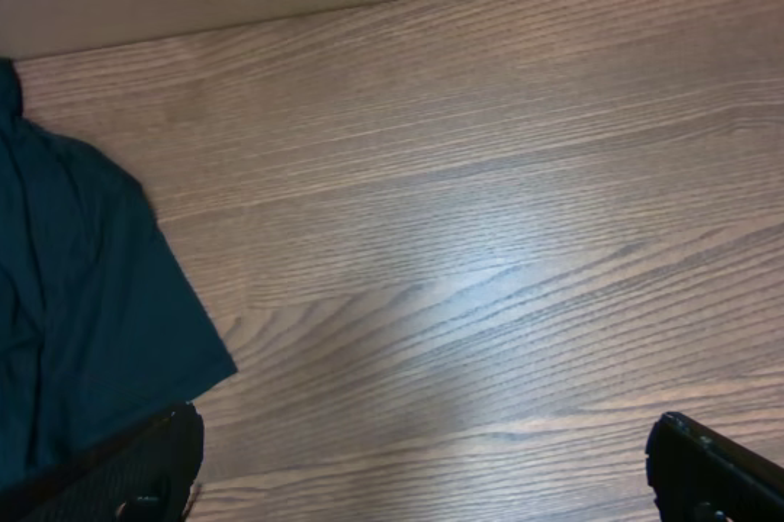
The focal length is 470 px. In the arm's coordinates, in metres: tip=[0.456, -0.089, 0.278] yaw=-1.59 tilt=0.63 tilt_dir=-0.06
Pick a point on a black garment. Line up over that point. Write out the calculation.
Black garment: pixel (93, 347)
Where the gripper would land: (416, 365)
Gap right in the image ≈ -0.252 m
Gap up in the image ≈ 0.011 m
Image right, in the arm's axes = (cos(yaw), sin(yaw)) = (cos(-1.59), sin(-1.59)) = (-0.019, -1.000)
Image up, in the arm's axes = (-sin(yaw), cos(yaw)) = (1.000, -0.019)
Move = gap right × image right + gap up × image up = -0.252 × (-0.019, -1.000) + 0.011 × (1.000, -0.019) = (0.016, 0.252) m
New position = tip + move = (0.456, -0.089) + (0.016, 0.252) = (0.472, 0.163) m
Distance to move = √(0.016² + 0.252²) = 0.253 m
Already lined up (within 0.02 m)? 0.253 ≥ 0.02, so no
